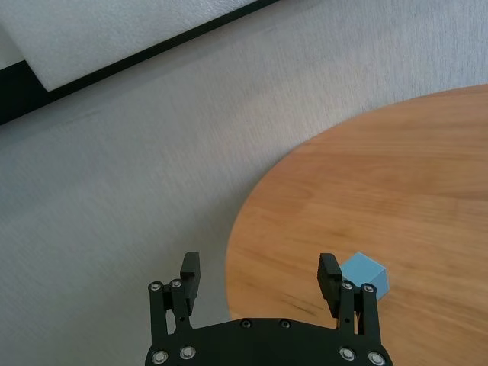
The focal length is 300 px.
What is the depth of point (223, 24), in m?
0.417
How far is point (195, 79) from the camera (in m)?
0.461
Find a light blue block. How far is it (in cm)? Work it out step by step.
Pixel: (360, 268)
Opposite edges: (347, 261), (389, 288)
Span in the image = √((389 - 347)² + (288 - 261)²) = 50 px
Physical span ≈ 4.3 cm
Distance = focal length · physical span / span in the image = 300 · 4.3 / 50 = 25.8 cm
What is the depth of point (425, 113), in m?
0.493
